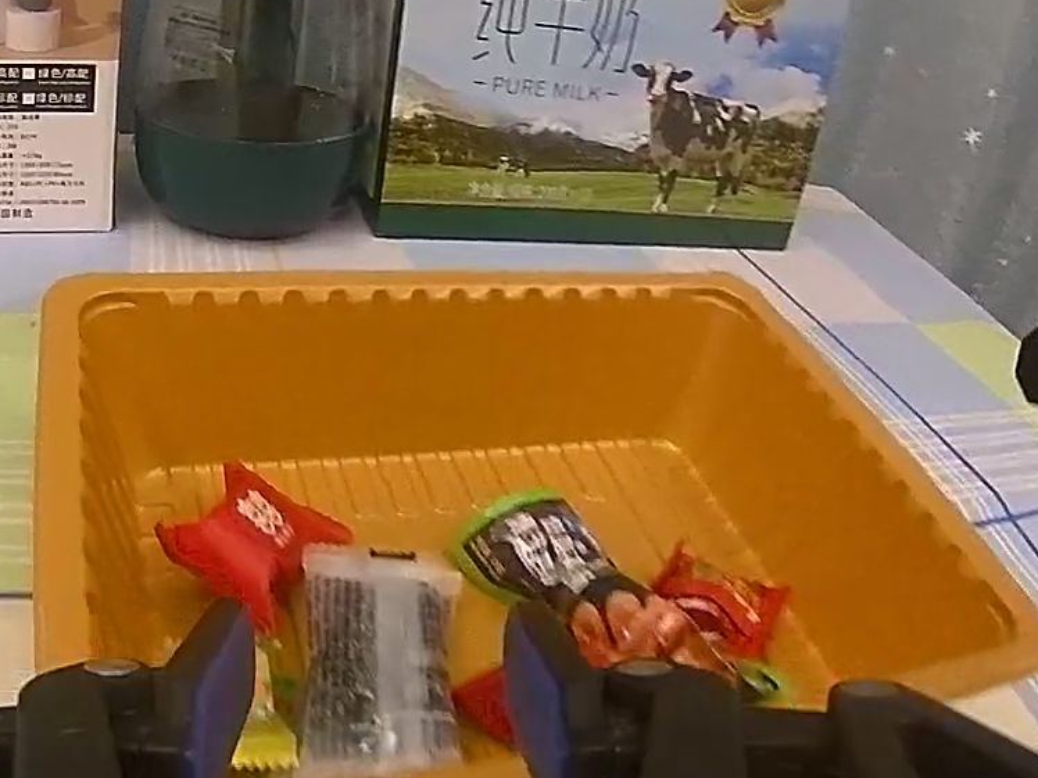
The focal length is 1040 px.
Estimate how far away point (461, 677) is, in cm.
29.8
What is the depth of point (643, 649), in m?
0.289
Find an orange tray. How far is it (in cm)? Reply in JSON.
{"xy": [398, 402], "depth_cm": 38.2}
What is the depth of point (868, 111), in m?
0.833
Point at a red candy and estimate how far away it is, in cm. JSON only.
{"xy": [244, 547], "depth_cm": 29.9}
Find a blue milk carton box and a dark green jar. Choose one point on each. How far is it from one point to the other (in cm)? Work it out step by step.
Blue milk carton box: pixel (607, 65), depth ~ 54.6 cm
Dark green jar: pixel (260, 52), depth ~ 50.1 cm
Gap across the image ~ 18.5 cm
Depth gap = 54.6 - 50.1 = 4.5 cm
Total distance = sqrt(gap across the image**2 + depth gap**2) = sqrt(18.5**2 + 4.5**2) = 19.0 cm
